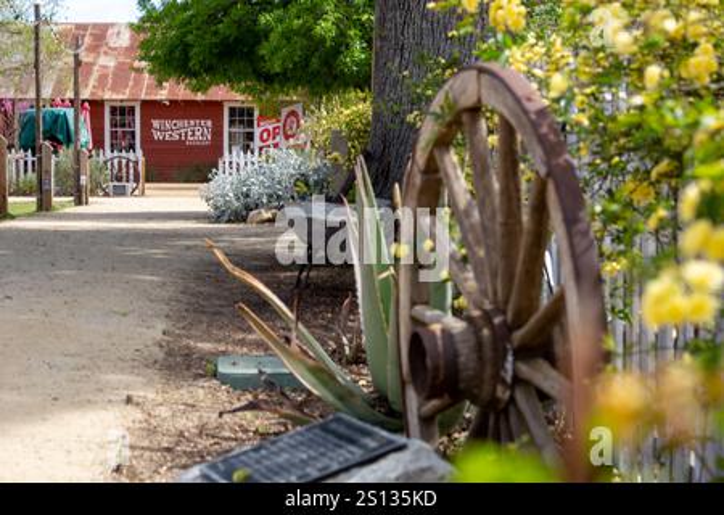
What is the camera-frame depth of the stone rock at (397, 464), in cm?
304.9
